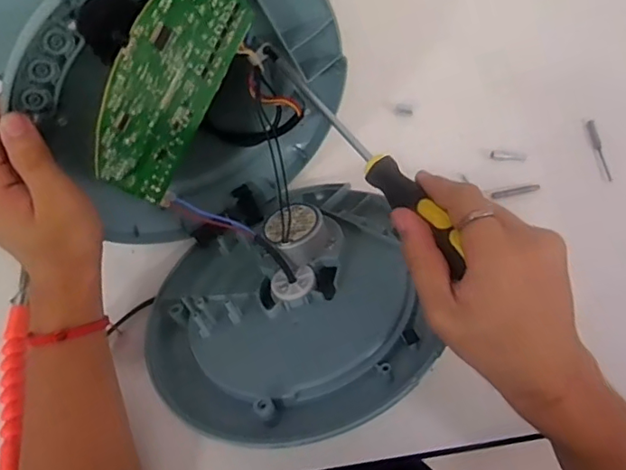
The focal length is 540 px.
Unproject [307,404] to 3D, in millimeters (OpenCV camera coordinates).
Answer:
(-3, 111, 354)

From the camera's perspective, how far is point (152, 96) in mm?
315

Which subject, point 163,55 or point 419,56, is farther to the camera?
point 419,56

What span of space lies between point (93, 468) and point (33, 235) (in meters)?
0.15

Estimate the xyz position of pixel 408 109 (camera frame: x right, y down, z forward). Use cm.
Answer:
(9.8, -12.7, 54.7)

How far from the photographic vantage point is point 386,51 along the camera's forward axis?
0.57 meters

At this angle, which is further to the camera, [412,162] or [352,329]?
[412,162]

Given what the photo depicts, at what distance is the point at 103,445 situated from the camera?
0.36m

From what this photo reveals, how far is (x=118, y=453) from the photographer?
36.9cm

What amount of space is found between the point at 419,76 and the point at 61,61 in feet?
1.16

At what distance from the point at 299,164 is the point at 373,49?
16.9 cm

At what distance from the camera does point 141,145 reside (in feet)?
1.05

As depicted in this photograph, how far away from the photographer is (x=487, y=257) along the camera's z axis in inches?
10.77

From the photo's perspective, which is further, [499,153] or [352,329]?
[499,153]

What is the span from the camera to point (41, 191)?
1.079ft

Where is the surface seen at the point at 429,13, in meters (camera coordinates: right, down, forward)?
(0.127, -0.241, 0.585)

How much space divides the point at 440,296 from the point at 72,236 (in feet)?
0.78

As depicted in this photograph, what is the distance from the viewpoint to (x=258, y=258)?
1.399 feet

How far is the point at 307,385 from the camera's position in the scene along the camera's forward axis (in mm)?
356

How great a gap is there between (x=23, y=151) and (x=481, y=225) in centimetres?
26.3

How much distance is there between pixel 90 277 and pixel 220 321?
0.319ft

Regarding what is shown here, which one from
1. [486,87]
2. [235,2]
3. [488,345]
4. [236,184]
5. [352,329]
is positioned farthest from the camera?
[486,87]

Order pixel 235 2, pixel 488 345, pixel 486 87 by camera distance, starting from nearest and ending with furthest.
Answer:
pixel 488 345, pixel 235 2, pixel 486 87
